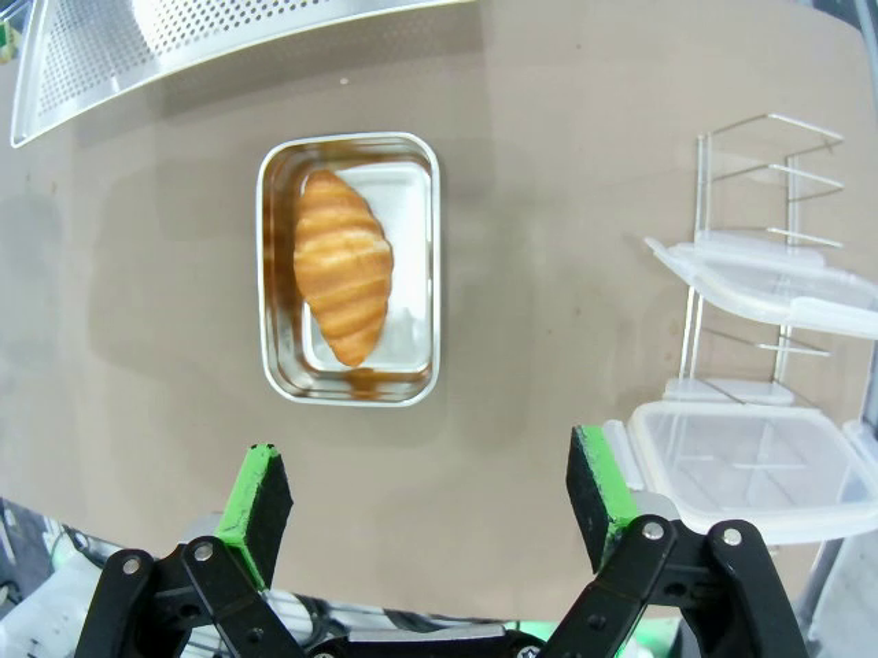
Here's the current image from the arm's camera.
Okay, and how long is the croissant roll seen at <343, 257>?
around 13.5 cm

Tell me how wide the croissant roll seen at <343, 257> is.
around 7.0 cm

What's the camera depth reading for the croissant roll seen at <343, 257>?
around 33.6 cm

